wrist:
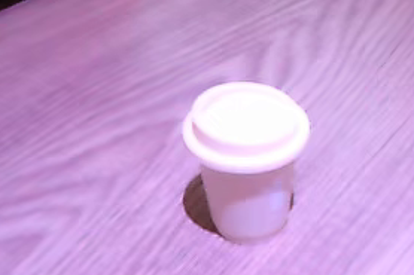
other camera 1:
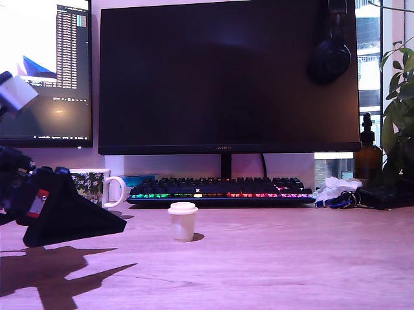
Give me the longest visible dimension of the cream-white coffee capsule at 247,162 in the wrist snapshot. 4.8 centimeters or so.
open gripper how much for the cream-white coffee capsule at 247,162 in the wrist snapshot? Just about 3.1 centimeters.
